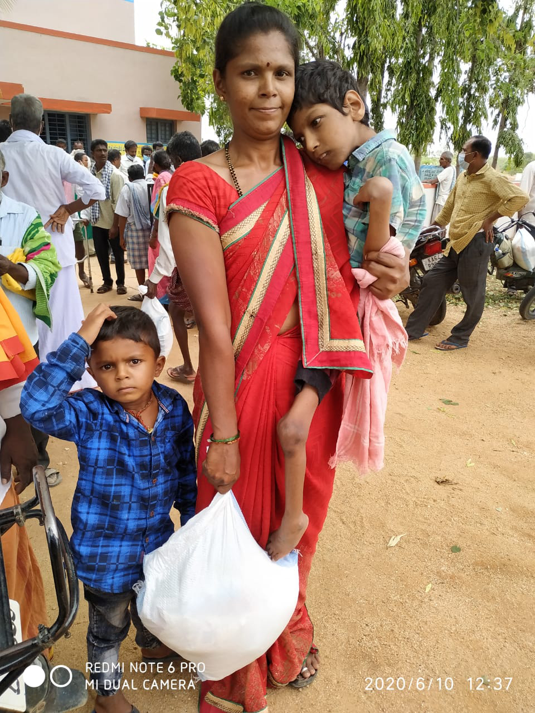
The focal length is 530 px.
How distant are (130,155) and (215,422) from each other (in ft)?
30.7

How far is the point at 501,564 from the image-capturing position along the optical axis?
8.32 ft

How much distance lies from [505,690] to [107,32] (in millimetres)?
19775

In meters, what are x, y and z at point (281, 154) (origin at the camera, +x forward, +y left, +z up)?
(1.46, -0.04, 0.55)

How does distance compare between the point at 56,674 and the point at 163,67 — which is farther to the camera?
the point at 163,67

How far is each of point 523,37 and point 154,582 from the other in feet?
47.0

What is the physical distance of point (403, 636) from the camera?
2143 mm

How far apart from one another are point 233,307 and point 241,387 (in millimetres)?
224

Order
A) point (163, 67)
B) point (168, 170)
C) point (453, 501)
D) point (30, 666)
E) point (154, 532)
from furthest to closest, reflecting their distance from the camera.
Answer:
point (163, 67), point (168, 170), point (453, 501), point (154, 532), point (30, 666)

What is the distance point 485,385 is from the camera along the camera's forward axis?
4684 mm

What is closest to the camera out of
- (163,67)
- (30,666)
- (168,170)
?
(30,666)

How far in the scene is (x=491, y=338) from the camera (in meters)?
5.85

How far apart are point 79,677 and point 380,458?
1.19 meters

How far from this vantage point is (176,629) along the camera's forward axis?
1358mm

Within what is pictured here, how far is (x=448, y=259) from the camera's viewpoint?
557 centimetres

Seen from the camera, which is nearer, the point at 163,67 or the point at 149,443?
the point at 149,443

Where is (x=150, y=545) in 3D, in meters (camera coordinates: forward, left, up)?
(1.63, 0.36, -0.58)

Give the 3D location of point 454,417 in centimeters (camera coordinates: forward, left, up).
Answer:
(408, -143, -47)

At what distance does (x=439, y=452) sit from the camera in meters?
3.57

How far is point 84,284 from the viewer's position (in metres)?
7.65

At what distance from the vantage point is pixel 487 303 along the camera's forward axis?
7.19 m

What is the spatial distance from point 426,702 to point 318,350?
1.39 metres

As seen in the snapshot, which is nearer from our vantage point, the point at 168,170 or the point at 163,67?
the point at 168,170
